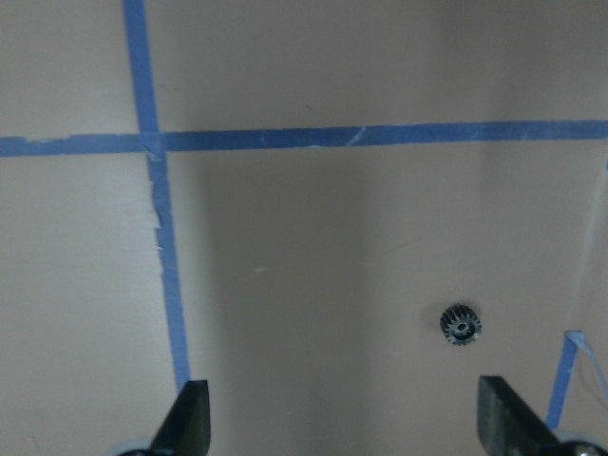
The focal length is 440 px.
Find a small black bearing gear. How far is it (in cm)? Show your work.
Position in the image: (461, 325)
Edges: (449, 308), (471, 342)
Apparent size = sqrt((471 - 449)^2 + (342 - 308)^2) = 40 px
Physical size: about 2.4 cm
Distance from the camera = focal length * physical size / apparent size = 440 * 2.4 / 40 = 26.4 cm
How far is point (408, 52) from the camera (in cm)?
21.3
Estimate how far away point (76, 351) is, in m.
0.27
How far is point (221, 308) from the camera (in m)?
0.26
